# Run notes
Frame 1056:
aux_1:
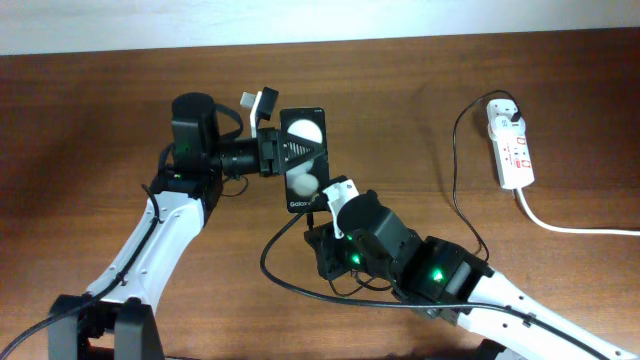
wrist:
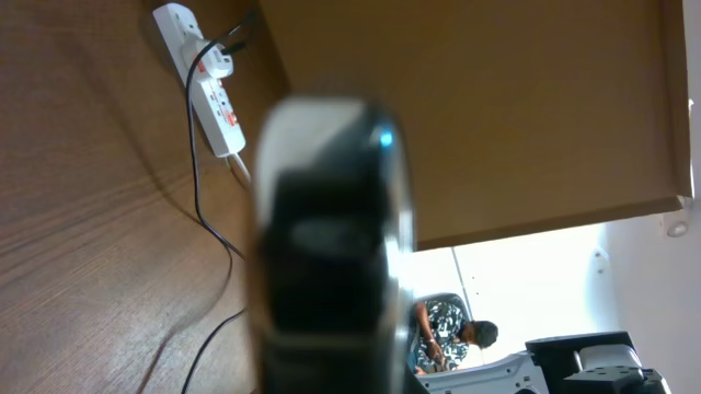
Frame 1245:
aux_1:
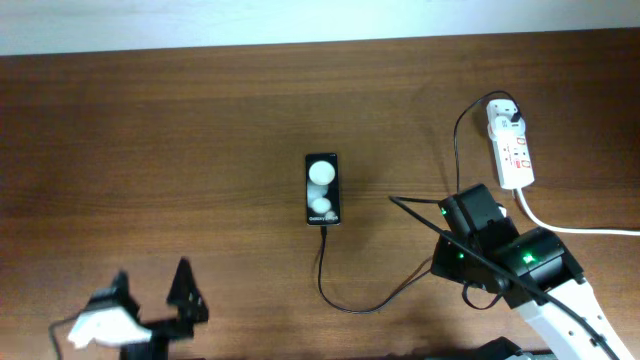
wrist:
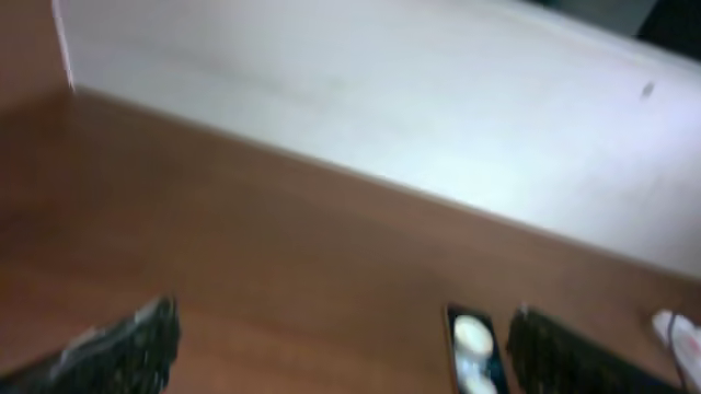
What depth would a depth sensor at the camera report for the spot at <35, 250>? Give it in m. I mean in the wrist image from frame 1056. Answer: 0.263
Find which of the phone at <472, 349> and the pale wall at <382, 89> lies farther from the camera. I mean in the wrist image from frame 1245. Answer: pale wall
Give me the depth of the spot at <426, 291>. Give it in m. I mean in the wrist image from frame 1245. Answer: 0.529
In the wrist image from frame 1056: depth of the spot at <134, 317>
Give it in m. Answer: 0.324
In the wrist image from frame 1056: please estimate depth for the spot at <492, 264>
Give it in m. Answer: 2.704
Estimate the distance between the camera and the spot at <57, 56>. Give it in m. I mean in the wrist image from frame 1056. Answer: 0.318
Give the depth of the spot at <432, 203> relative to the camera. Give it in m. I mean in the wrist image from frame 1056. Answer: 0.898
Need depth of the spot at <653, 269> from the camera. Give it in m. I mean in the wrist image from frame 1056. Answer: 2.447
